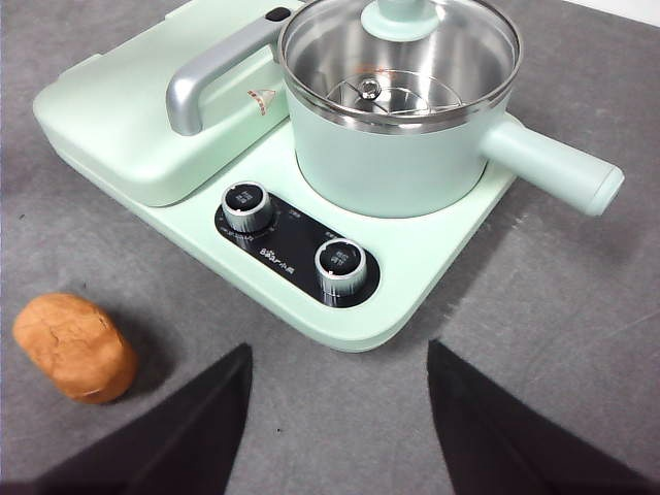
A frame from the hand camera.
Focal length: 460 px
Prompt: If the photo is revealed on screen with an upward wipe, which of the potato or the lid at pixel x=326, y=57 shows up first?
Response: The potato.

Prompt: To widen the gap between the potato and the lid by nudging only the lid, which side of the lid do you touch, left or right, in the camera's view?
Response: Left.

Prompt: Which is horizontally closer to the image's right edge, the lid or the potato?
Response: The lid.

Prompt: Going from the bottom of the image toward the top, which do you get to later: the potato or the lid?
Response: The lid.

